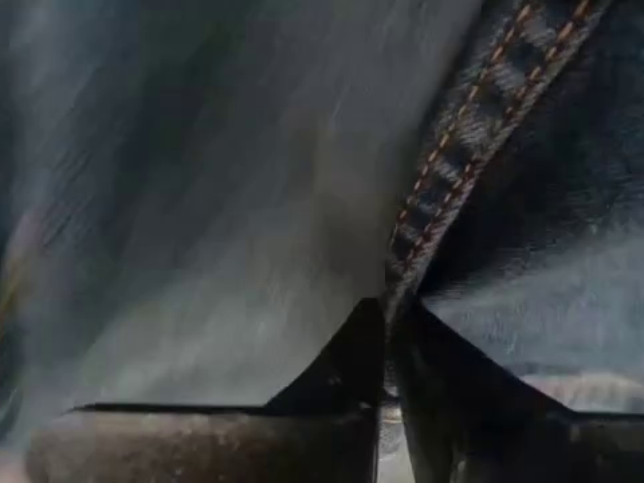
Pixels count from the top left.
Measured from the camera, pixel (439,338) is 8.1 centimetres away.
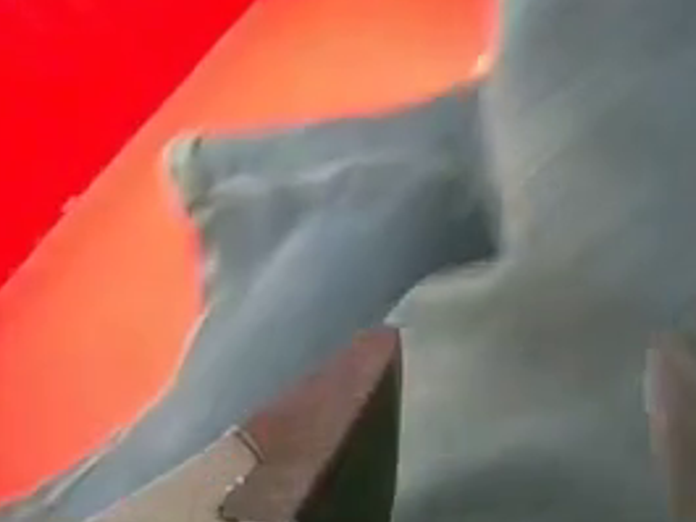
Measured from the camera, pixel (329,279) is 25.2 centimetres away.
